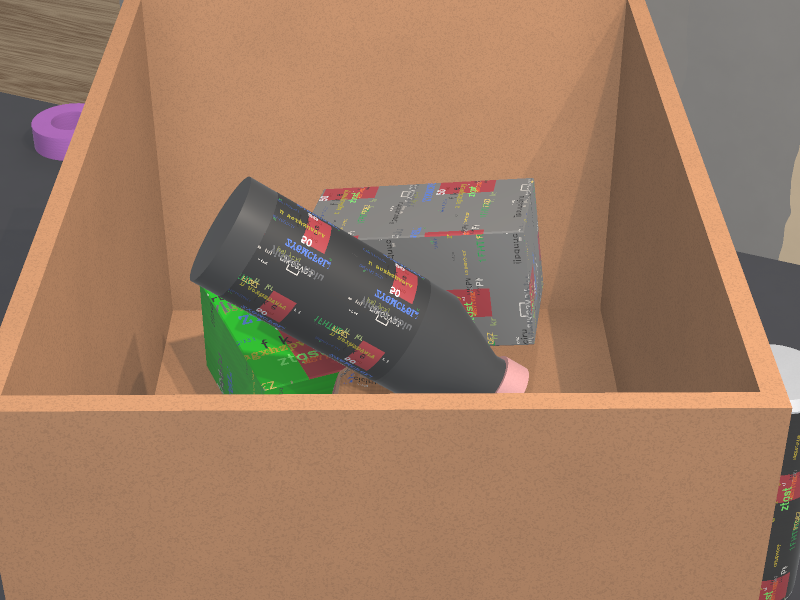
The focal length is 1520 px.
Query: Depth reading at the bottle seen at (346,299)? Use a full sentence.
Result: The bottle seen at (346,299) has a depth from the camera of 72.9 cm.
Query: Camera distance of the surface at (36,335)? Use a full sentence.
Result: The photo places the surface at (36,335) at a depth of 61.8 cm.
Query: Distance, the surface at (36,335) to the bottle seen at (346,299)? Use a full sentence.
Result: The 3D distance between the surface at (36,335) and the bottle seen at (346,299) comes to 16.6 cm.
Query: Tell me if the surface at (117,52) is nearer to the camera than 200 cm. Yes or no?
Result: yes
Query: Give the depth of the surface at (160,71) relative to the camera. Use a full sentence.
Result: The surface at (160,71) lies at roughly 90.5 cm from the camera.
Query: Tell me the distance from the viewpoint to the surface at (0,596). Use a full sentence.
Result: The photo places the surface at (0,596) at a depth of 78.4 cm.
